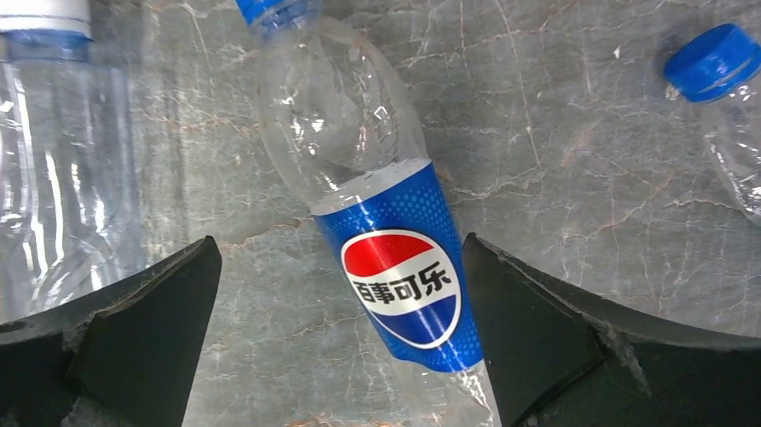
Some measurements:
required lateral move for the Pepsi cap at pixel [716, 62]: right
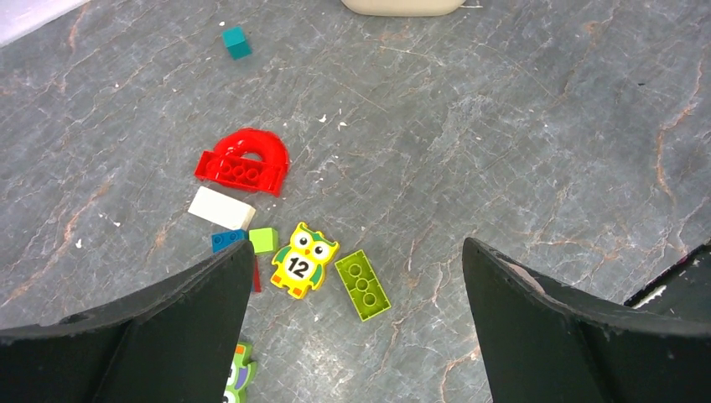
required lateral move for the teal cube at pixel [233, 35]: left
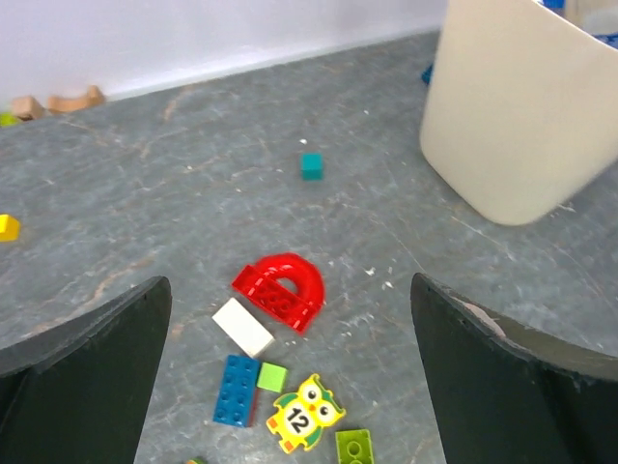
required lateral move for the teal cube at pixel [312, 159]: right
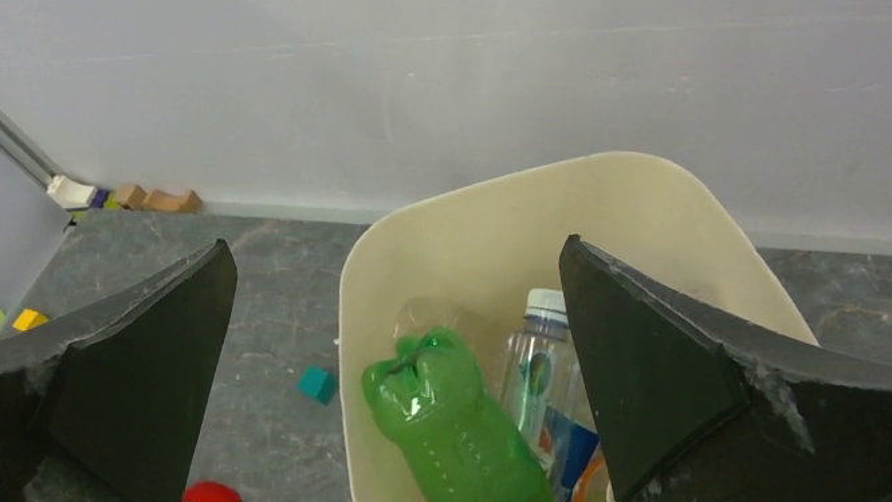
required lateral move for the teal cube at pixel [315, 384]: left
